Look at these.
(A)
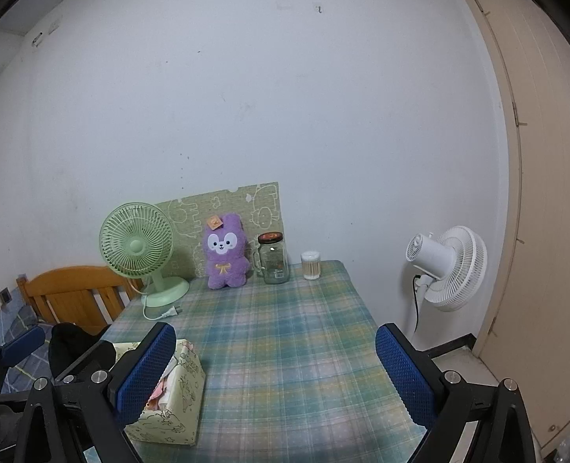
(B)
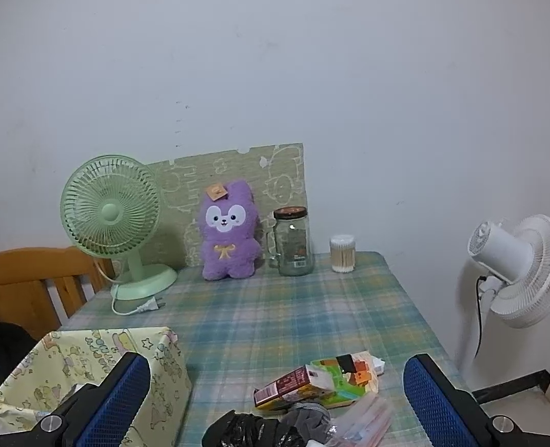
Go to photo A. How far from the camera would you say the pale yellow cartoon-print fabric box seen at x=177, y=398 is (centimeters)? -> Close to 23.6 cm.
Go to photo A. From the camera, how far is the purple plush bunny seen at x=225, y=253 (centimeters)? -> Roughly 68.7 cm from the viewpoint.
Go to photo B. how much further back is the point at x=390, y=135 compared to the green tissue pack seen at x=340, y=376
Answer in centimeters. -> Just about 40.0 cm.
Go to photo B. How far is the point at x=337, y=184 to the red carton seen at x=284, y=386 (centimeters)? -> Looks like 55.4 cm.
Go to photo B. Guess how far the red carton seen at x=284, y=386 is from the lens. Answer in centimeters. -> The camera is 27.7 cm from the red carton seen at x=284, y=386.
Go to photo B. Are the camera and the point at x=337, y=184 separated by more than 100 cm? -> no
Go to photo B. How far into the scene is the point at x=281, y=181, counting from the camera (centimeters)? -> Roughly 75.6 cm.
